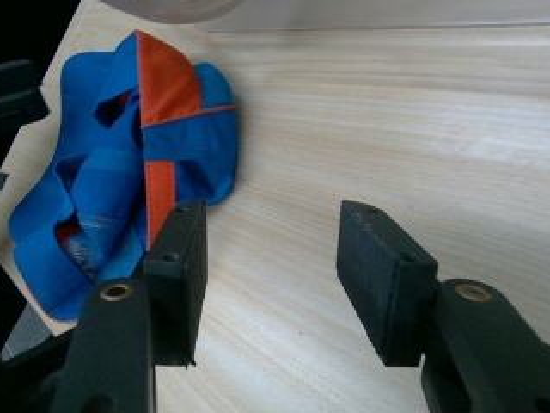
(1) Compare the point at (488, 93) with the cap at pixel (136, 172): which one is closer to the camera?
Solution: the point at (488, 93)
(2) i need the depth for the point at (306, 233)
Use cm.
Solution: The camera is 18.0 centimeters from the point at (306, 233).
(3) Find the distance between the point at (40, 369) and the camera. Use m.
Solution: About 0.059 meters.
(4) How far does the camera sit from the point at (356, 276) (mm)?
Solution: 95 millimeters, roughly.
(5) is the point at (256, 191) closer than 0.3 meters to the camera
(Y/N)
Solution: Y
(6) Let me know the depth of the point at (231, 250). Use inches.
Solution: Roughly 7.9 inches.
